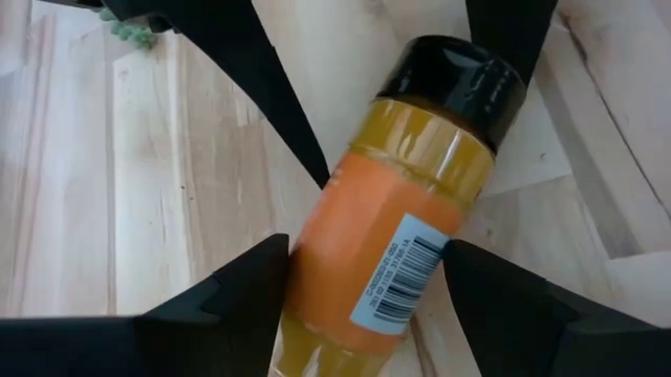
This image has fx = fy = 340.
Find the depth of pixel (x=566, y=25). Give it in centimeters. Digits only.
13
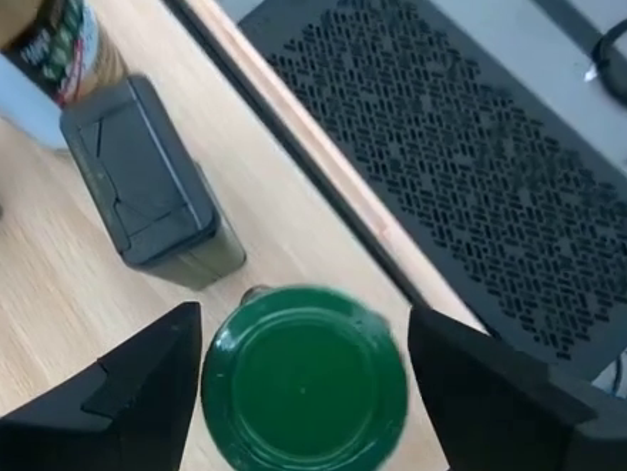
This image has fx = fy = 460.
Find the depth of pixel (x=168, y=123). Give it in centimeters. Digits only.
14
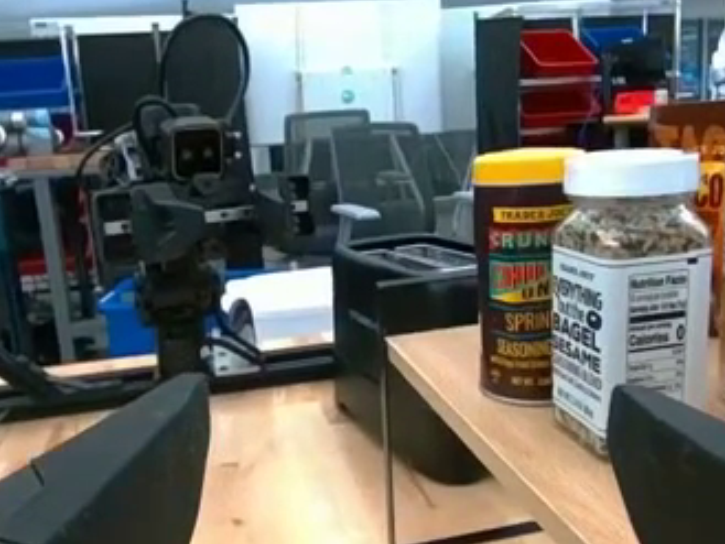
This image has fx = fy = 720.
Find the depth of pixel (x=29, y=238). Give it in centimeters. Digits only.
278
